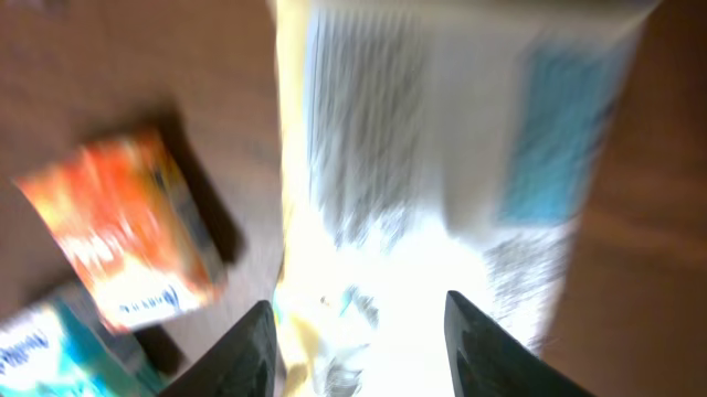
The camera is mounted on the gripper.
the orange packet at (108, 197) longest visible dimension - 7.5 centimeters.
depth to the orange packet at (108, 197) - 13.3 centimeters.
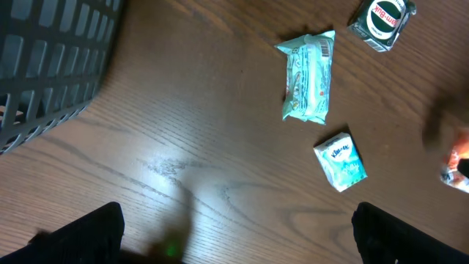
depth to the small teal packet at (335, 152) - 34.0 centimeters.
